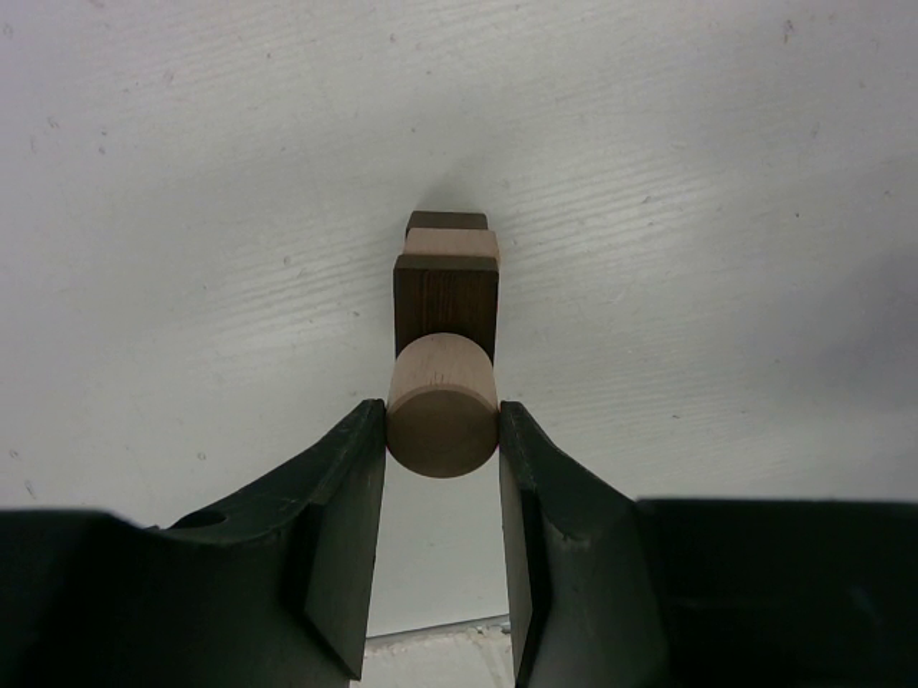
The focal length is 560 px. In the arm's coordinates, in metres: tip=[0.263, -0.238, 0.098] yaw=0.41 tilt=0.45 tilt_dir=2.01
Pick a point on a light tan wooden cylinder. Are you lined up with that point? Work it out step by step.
Light tan wooden cylinder: pixel (442, 409)
Going straight down, the gripper lands at: (437, 440)
Gap right in the image ≈ 0.001 m
Gap up in the image ≈ 0.013 m
Image right, in the arm's axes = (cos(yaw), sin(yaw)) = (cos(0.41), sin(0.41)) = (0.917, 0.399)
Image up, in the arm's axes = (-sin(yaw), cos(yaw)) = (-0.399, 0.917)
Move = gap right · image right + gap up · image up = 0.001 · (0.917, 0.399) + 0.013 · (-0.399, 0.917) = (-0.004, 0.012) m
Goal = tip + move = (0.263, -0.238) + (-0.004, 0.012) = (0.259, -0.226) m
Length of the move = √((-0.004)² + 0.012²) = 0.013 m
Lined up (within 0.02 m)? 0.013 < 0.02, so yes
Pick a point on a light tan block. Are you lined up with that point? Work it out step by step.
Light tan block: pixel (456, 244)
Going straight down, the gripper lands at: (437, 440)
Gap right in the image ≈ 0.004 m
Gap up in the image ≈ 0.042 m
Image right, in the arm's axes = (cos(yaw), sin(yaw)) = (cos(0.41), sin(0.41)) = (0.917, 0.399)
Image up, in the arm's axes = (-sin(yaw), cos(yaw)) = (-0.399, 0.917)
Move = gap right · image right + gap up · image up = 0.004 · (0.917, 0.399) + 0.042 · (-0.399, 0.917) = (-0.013, 0.040) m
Goal = tip + move = (0.263, -0.238) + (-0.013, 0.040) = (0.250, -0.198) m
Length of the move = √((-0.013)² + 0.040²) = 0.042 m
Lined up (within 0.02 m)? 0.042 ≥ 0.02, so no
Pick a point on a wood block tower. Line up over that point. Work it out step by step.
Wood block tower: pixel (446, 304)
Going straight down, the gripper lands at: (437, 440)
Gap right in the image ≈ 0.001 m
Gap up in the image ≈ 0.030 m
Image right, in the arm's axes = (cos(yaw), sin(yaw)) = (cos(0.41), sin(0.41)) = (0.917, 0.399)
Image up, in the arm's axes = (-sin(yaw), cos(yaw)) = (-0.399, 0.917)
Move = gap right · image right + gap up · image up = 0.001 · (0.917, 0.399) + 0.030 · (-0.399, 0.917) = (-0.011, 0.028) m
Goal = tip + move = (0.263, -0.238) + (-0.011, 0.028) = (0.252, -0.210) m
Length of the move = √((-0.011)² + 0.028²) = 0.030 m
Already lined up (within 0.02 m)? 0.030 ≥ 0.02, so no
